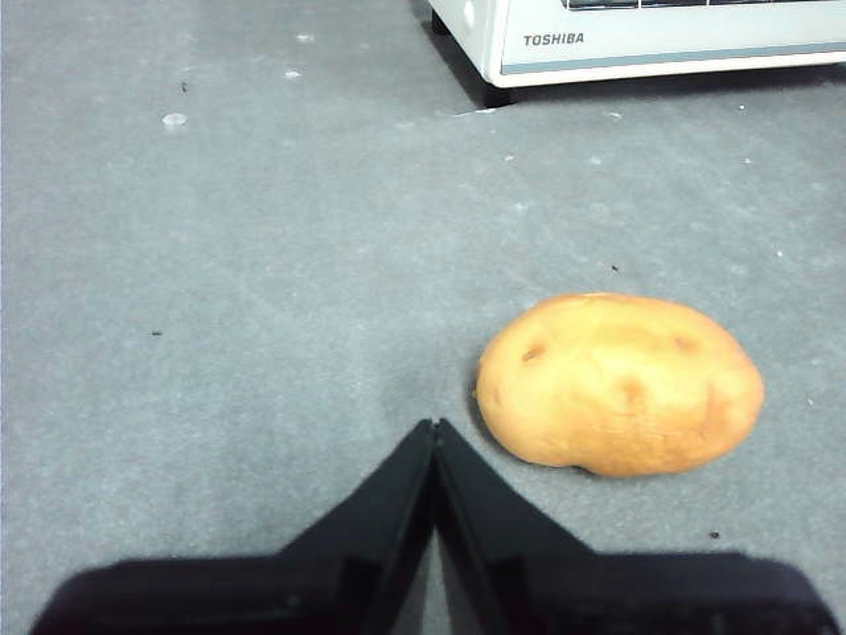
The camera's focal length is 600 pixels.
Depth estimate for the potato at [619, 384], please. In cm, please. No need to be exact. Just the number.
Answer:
19
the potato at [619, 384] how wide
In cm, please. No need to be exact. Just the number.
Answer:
6
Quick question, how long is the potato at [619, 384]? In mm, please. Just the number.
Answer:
93
